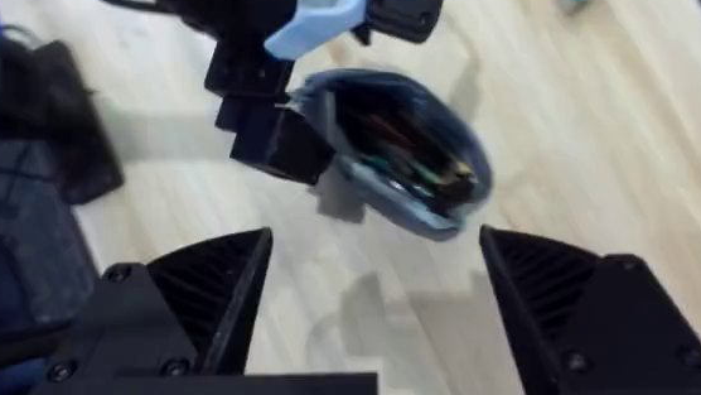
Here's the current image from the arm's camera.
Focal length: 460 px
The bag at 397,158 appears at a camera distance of 19 in.
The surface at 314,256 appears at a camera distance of 21 in.
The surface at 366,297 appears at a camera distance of 20 in.
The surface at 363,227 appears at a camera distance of 21 in.
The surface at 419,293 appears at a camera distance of 20 in.
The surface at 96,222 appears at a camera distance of 22 in.
